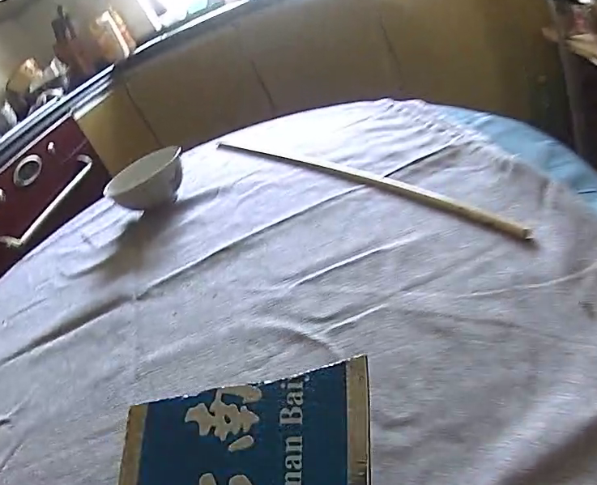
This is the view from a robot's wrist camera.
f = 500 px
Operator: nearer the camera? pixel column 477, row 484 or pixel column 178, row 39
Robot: pixel column 477, row 484
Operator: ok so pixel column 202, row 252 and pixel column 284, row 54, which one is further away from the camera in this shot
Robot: pixel column 284, row 54
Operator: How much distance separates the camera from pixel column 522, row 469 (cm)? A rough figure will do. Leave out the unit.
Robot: 20
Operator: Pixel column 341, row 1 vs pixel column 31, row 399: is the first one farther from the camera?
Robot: Yes.
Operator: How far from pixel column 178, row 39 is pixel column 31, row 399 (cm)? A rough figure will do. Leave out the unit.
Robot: 138
